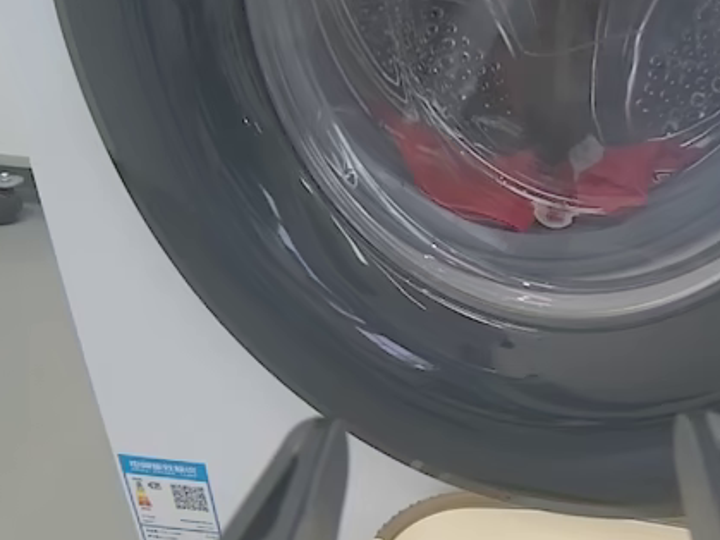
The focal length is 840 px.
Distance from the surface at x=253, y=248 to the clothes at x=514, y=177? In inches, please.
6.4 inches.
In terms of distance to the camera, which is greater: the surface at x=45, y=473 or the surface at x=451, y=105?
The surface at x=45, y=473.
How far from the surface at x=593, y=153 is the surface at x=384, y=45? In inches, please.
5.4 inches.
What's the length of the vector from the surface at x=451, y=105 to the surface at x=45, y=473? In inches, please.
20.7 inches.
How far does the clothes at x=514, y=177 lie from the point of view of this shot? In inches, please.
20.3 inches.
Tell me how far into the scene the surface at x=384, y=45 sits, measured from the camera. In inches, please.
19.5 inches.
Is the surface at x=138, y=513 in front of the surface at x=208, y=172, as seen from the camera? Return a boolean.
False
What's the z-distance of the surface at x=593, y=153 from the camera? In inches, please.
19.8 inches.
